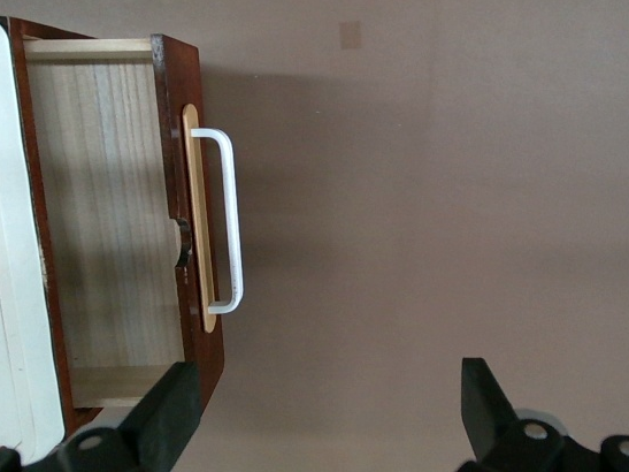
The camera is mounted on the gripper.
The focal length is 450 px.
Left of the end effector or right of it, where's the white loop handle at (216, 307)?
Left
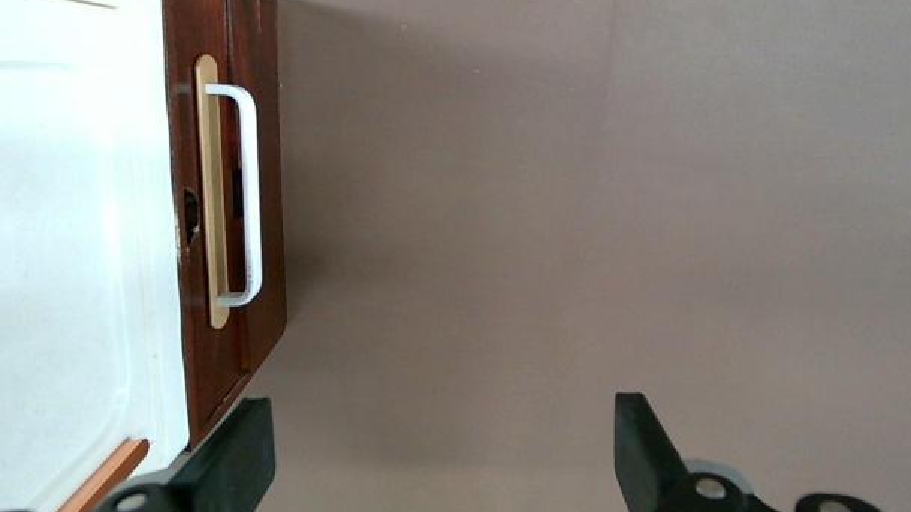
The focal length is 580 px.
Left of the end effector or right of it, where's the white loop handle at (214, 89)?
Left
